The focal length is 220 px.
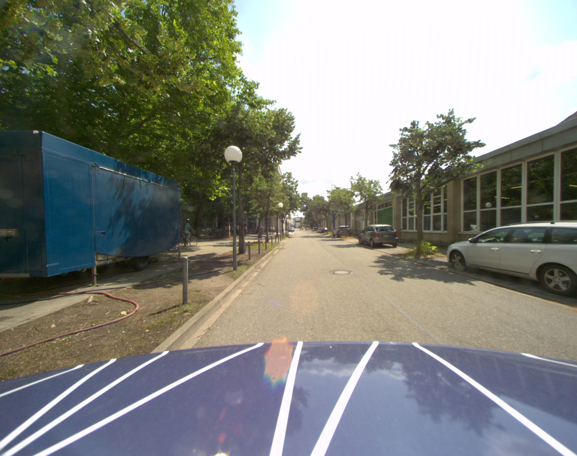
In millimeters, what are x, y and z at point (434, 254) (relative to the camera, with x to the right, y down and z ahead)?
(7179, 1293, 10534)

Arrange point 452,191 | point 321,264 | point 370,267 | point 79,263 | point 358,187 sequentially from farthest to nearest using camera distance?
point 358,187 → point 452,191 → point 321,264 → point 370,267 → point 79,263

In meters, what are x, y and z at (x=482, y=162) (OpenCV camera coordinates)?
(9.33, -3.14, 10.22)

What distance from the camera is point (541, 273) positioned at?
440 cm

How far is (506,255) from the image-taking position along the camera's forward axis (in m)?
5.23

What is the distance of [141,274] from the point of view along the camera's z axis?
683 centimetres

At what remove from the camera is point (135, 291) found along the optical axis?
5.38 m

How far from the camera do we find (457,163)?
9493 millimetres

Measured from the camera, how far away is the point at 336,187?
36.7 m

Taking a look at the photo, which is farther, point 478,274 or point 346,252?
point 346,252

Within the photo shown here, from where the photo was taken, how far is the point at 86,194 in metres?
5.01

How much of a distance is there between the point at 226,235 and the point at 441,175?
74.0ft

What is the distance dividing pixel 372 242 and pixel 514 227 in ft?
23.7

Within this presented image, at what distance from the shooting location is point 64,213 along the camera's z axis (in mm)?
4551

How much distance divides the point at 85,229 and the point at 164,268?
349 cm

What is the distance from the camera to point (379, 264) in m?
9.61

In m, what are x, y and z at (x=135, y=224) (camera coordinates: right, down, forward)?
(-4.18, -0.09, 6.41)

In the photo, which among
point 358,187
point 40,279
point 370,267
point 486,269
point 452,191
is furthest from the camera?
point 358,187

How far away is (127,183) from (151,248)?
1.98 metres

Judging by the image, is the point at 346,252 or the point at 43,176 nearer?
the point at 43,176

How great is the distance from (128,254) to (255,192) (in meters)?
12.4

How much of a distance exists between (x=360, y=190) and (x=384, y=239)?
634cm

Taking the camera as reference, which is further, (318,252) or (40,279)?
(318,252)
